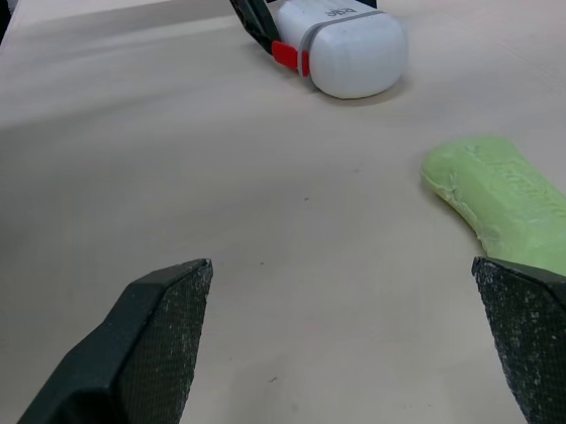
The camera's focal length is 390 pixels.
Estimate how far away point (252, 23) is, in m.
0.28
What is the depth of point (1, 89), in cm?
29.7
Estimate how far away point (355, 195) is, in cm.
19.7
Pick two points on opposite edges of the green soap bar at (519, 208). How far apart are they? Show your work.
Actual size: about 4.1 cm
Opposite edges: (484, 249), (546, 179)
Size in the image = sqrt((546 - 484)^2 + (249 - 179)^2) = 94 px
